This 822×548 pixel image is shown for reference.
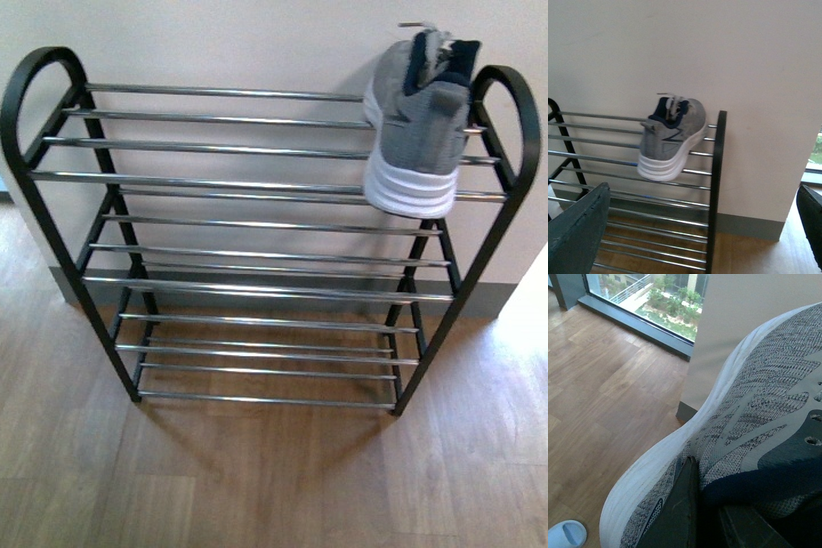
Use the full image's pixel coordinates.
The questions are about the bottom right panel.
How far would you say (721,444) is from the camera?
8.5 centimetres

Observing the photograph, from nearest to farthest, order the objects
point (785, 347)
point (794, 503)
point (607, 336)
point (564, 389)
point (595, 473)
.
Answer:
1. point (794, 503)
2. point (785, 347)
3. point (595, 473)
4. point (564, 389)
5. point (607, 336)

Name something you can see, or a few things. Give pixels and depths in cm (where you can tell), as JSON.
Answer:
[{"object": "wooden floor", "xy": [564, 388], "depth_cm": 103.1}, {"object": "light blue slipper", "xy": [558, 535]}]

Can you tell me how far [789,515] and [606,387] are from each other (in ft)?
3.586

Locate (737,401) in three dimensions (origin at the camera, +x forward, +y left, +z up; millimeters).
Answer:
(111, -25, 5)

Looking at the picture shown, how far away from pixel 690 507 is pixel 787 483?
29 mm

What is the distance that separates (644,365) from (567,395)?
0.412m

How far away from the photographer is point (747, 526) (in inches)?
2.36

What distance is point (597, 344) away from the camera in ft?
4.090

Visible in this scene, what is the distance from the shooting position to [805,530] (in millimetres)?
78

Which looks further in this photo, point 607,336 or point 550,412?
point 607,336

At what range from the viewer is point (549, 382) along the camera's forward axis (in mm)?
1037

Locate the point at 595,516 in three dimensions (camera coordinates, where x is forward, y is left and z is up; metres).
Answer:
(0.738, 0.299, -0.350)

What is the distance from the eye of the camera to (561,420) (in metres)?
0.932

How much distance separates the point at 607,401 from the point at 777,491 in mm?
1037

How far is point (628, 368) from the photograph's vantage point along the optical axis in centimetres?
117.7

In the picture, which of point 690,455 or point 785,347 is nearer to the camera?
point 690,455

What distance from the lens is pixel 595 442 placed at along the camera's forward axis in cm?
89.7
